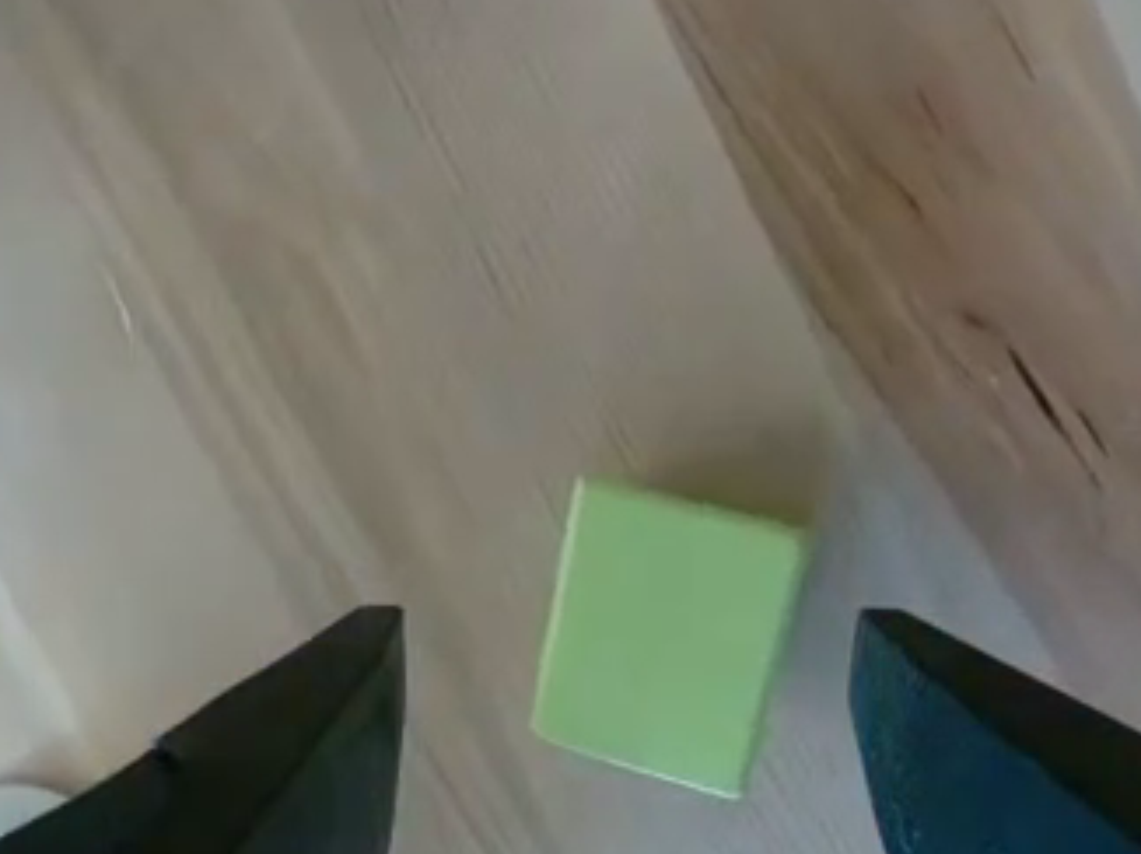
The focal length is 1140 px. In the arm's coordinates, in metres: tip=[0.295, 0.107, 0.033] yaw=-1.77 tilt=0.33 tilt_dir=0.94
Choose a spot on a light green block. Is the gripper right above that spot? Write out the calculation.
Light green block: at (666, 635)
Going straight down, the gripper lands at: (701, 574)
Gap right in the image: about -0.004 m
Gap up in the image: about -0.008 m
Image right, in the arm's axes = (cos(yaw), sin(yaw)) = (cos(-1.77), sin(-1.77)) = (-0.198, -0.980)
Image up, in the arm's axes = (-sin(yaw), cos(yaw)) = (0.980, -0.198)
Move = gap right * image right + gap up * image up = -0.004 * (-0.198, -0.980) + (-0.008) * (0.980, -0.198) = (-0.007, 0.006) m
Target = tip + move = (0.295, 0.107) + (-0.007, 0.006) = (0.288, 0.113) m
Length of the move = sqrt((-0.007)^2 + 0.006^2) = 0.009 m
Lined up (within 0.02 m)? 0.009 < 0.02, so yes
